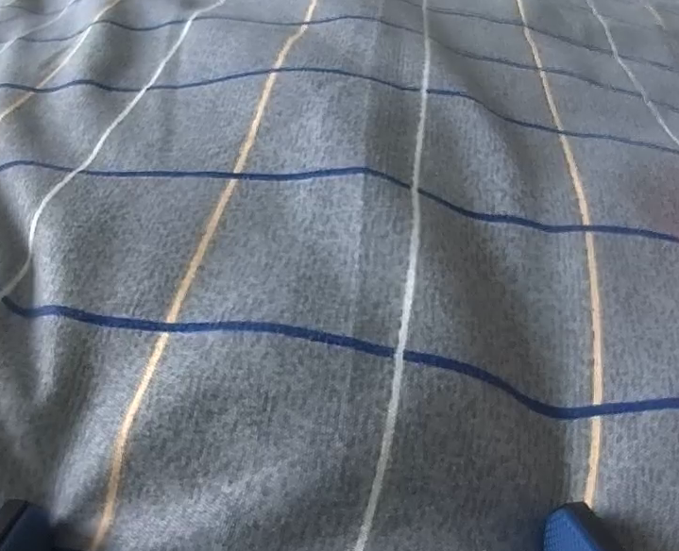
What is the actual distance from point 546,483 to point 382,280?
0.060 metres

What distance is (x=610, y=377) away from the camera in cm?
12.3

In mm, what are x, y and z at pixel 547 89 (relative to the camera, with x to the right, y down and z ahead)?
(84, -77, 220)

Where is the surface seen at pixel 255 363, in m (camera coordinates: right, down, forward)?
(-0.017, 0.018, 0.119)

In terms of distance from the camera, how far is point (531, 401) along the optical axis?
11.8cm

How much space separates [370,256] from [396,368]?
35 mm

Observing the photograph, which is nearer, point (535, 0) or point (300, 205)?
point (300, 205)

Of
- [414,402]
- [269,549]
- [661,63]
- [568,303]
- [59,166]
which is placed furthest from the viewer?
[661,63]

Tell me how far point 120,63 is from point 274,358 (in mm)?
169

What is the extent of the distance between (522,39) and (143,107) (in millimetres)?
178

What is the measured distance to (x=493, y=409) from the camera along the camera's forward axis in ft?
0.378

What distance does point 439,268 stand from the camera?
14.3 centimetres

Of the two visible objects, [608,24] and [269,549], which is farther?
[608,24]

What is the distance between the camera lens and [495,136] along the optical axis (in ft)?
0.589

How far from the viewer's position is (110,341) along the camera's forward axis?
123 mm

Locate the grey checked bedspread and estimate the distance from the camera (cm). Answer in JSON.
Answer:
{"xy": [301, 245], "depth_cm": 14.6}

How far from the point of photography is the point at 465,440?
110 millimetres

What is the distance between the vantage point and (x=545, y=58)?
244mm
